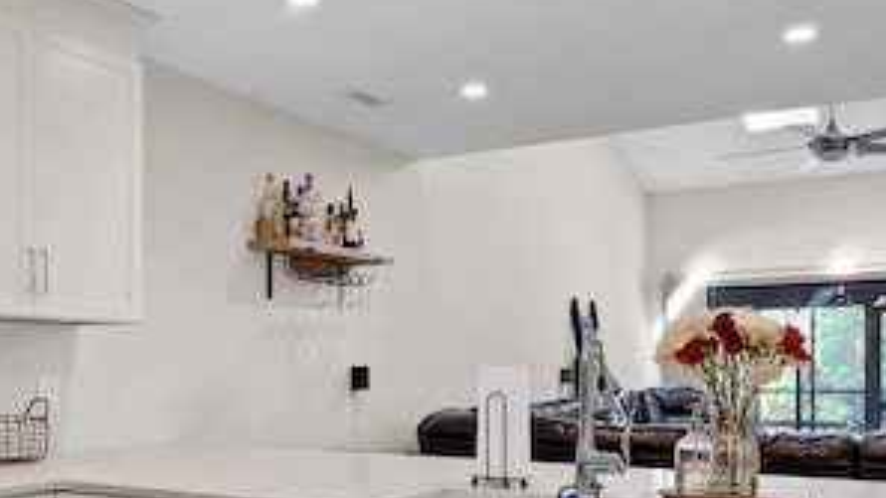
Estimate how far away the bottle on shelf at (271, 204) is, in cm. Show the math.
Endpoints: (269, 172), (269, 244)
Physical span ≈ 32.0 cm
Span in the image = 244 - 172 = 72 px
Focal length ≈ 980 px
Depth = focal length * physical span / span in the image = 980 * 32.0 / 72 = 435.6 cm
